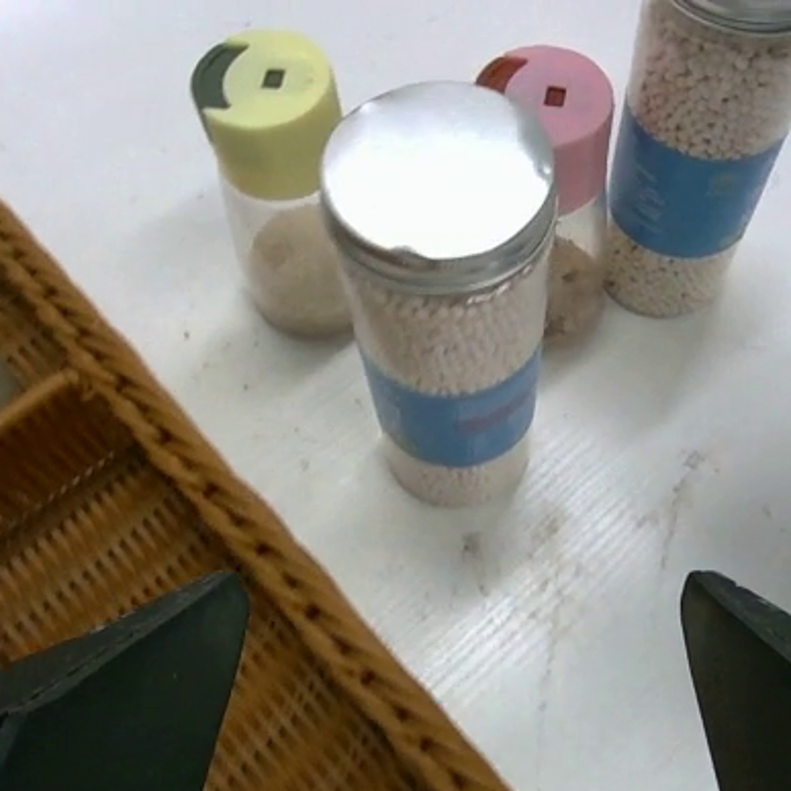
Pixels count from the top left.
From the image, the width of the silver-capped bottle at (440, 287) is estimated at 0.053 m.
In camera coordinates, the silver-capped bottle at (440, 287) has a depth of 0.191 m.
